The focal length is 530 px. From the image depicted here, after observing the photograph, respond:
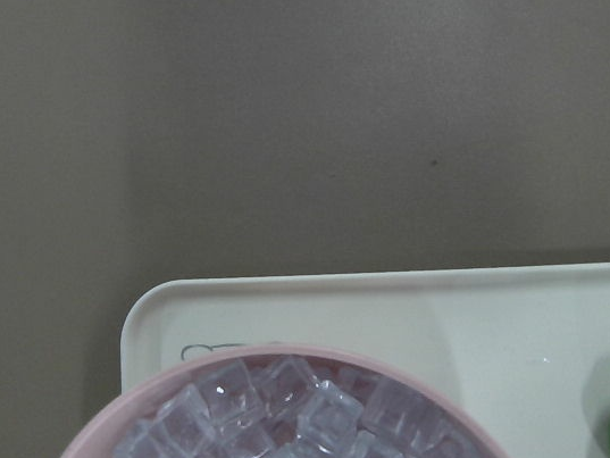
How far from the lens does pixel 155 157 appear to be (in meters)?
0.299

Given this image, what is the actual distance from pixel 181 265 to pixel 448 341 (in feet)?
0.496

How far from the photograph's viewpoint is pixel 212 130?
0.297 m

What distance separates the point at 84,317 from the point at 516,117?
263 mm

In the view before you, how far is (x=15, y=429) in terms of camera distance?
0.985 ft

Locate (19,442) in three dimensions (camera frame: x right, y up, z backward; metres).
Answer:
(-0.163, -0.122, -0.300)

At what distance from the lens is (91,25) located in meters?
0.307

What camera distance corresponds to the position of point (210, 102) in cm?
29.7

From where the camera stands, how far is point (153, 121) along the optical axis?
0.986ft

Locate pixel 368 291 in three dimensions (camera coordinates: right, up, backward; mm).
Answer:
(34, -34, -282)

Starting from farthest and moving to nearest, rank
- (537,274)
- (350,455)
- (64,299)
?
1. (64,299)
2. (537,274)
3. (350,455)

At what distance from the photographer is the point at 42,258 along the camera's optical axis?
0.304 meters

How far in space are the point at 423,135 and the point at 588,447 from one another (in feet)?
0.597

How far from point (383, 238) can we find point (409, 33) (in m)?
0.113

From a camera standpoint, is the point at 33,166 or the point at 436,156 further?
the point at 33,166

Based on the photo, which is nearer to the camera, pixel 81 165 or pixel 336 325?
pixel 336 325

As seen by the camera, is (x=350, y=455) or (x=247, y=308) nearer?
(x=350, y=455)

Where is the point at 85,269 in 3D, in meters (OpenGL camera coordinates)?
(-0.125, -0.023, -0.301)

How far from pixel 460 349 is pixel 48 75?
27.9 cm

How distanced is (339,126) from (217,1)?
100 millimetres

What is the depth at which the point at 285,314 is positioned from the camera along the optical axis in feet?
0.937

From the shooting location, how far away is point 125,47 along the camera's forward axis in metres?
0.304

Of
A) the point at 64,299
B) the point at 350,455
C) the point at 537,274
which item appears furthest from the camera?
the point at 64,299
